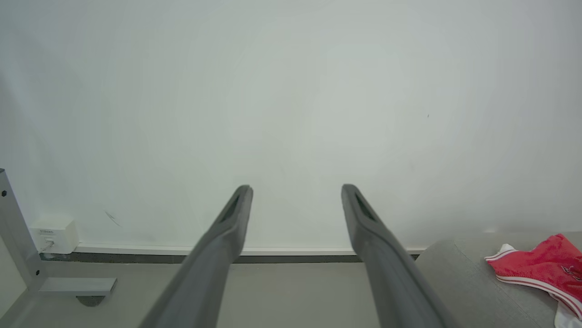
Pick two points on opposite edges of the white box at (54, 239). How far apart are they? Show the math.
Physical span ~ 10.4 cm
Endpoints: (54, 215), (54, 253)
Span in the image = 253 - 215 = 38 px
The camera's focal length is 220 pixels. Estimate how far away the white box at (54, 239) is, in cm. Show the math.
Depth = focal length * physical span / span in the image = 220 * 10.4 / 38 = 60.2 cm
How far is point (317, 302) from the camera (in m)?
0.705
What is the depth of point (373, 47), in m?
0.542
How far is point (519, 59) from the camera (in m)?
0.618
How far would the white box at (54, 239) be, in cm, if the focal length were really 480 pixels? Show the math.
Depth = focal length * physical span / span in the image = 480 * 10.4 / 38 = 131.4 cm
